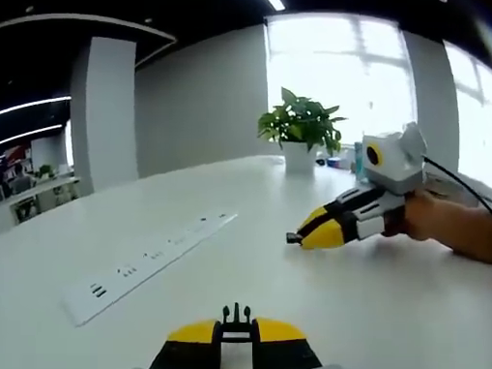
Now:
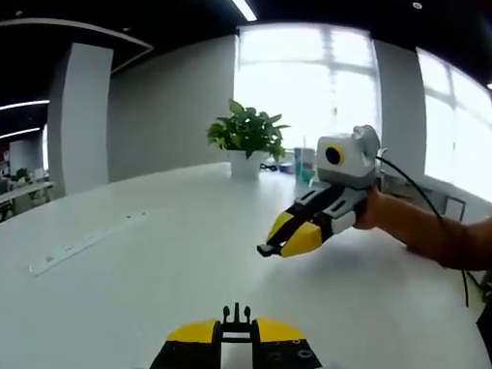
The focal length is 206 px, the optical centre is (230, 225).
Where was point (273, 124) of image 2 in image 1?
[329, 116]
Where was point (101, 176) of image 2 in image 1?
[132, 171]
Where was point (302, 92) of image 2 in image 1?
[337, 83]
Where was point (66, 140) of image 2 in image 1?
[92, 135]
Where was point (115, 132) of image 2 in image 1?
[143, 126]
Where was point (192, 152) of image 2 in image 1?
[227, 145]
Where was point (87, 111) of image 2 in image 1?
[113, 105]
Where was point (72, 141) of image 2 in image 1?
[99, 136]
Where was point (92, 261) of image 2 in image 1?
[181, 299]
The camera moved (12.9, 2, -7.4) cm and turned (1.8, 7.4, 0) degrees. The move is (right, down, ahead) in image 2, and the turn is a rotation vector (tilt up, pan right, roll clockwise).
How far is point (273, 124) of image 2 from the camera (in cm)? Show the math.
In image 1: (329, 116)
Lens distortion: too large to triangulate
Depth ≈ 85.6 cm
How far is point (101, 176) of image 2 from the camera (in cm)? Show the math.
In image 1: (132, 171)
Lens distortion: too large to triangulate
Depth ≈ 220.4 cm
